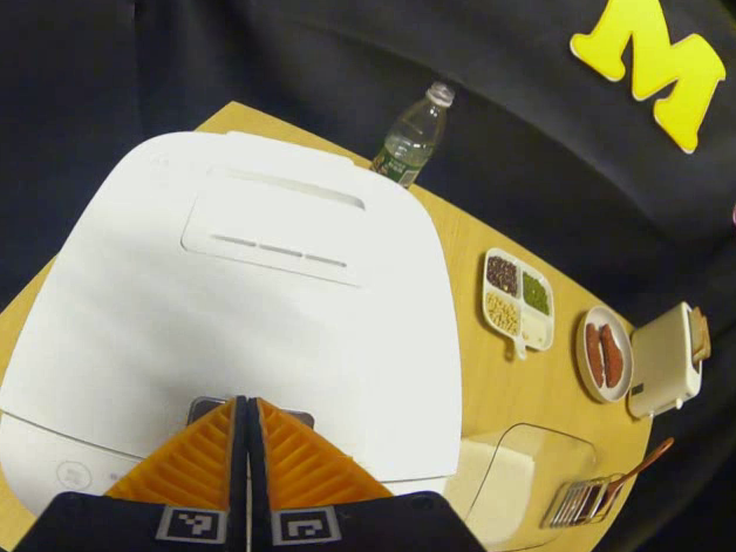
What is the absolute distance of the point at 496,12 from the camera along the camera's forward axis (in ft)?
1.26

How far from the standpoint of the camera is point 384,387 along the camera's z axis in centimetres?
19.2

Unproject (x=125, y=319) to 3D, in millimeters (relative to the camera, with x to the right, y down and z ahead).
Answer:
(-120, 27, 159)

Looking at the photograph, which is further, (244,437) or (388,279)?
(388,279)

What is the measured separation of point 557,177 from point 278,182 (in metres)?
0.56

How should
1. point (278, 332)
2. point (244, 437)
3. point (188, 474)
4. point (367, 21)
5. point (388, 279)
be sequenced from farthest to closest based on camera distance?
1. point (367, 21)
2. point (388, 279)
3. point (278, 332)
4. point (244, 437)
5. point (188, 474)

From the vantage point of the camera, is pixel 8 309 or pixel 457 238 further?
pixel 457 238

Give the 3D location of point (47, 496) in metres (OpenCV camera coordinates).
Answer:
(-0.128, 0.121, 0.092)

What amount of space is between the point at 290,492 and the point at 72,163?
0.75m

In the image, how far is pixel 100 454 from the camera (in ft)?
0.38

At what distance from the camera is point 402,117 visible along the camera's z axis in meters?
0.40

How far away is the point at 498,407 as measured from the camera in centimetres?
42.3

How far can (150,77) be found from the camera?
51.2 cm

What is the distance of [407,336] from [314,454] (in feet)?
0.38

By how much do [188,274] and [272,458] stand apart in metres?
0.13

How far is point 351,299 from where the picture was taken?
0.22 m

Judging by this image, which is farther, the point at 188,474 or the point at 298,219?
the point at 298,219

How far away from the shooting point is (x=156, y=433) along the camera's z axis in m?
0.14

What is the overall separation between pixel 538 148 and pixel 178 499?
2.202ft

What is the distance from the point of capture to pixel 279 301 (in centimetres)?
20.0

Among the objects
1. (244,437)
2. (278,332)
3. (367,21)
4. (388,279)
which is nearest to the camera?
(244,437)

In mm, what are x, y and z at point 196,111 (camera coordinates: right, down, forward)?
(-303, -350, 579)

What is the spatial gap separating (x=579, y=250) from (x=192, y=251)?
0.78 metres
